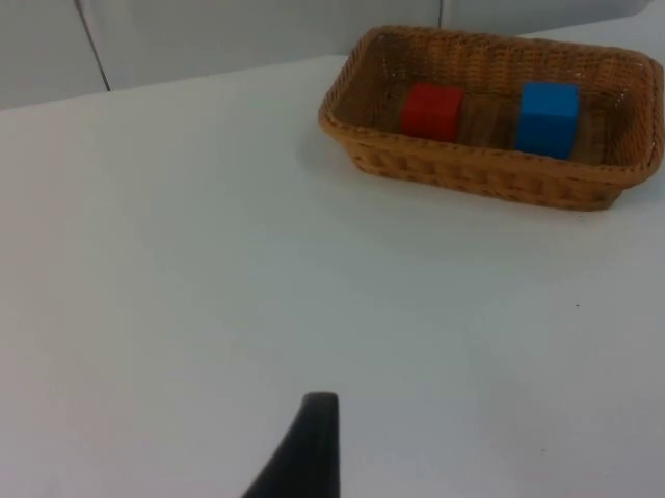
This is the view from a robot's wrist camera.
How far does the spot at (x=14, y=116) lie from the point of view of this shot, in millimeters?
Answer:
712 millimeters
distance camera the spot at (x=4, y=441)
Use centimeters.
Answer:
44.6 centimeters
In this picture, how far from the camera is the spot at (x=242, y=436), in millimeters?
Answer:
441 millimeters
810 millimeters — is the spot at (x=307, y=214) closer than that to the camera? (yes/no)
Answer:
yes
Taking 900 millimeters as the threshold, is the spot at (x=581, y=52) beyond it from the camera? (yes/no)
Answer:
no
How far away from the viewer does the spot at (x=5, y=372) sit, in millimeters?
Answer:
484 millimeters
